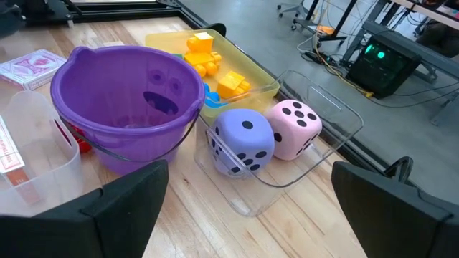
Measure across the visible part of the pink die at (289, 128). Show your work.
Physical size: about 9.0 cm
Edge pixels: (270, 109), (307, 146)
Apparent size = sqrt((307 - 270)^2 + (146 - 109)^2) = 52 px
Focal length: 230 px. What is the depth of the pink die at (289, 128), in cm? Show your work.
Distance from the camera = focal length * physical size / apparent size = 230 * 9.0 / 52 = 39.8 cm
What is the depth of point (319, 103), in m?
0.44
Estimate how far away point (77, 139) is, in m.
0.32
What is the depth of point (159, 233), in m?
0.29
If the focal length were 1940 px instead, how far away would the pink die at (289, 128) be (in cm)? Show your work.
Distance from the camera = focal length * physical size / apparent size = 1940 * 9.0 / 52 = 335.8 cm
